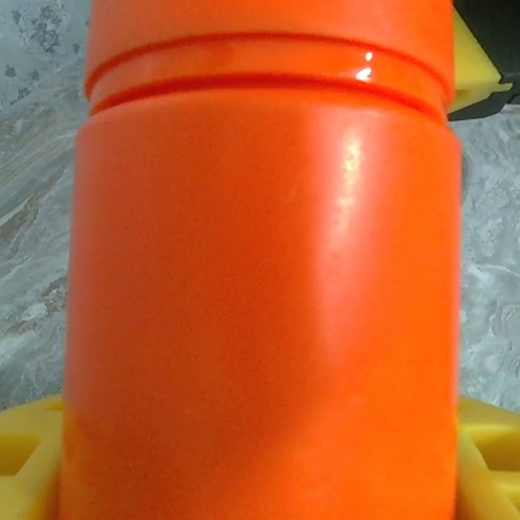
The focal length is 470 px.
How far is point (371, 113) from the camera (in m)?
0.049
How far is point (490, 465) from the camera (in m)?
0.067
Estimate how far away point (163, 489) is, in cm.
4.9
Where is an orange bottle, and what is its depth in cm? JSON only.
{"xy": [263, 344], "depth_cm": 4.8}
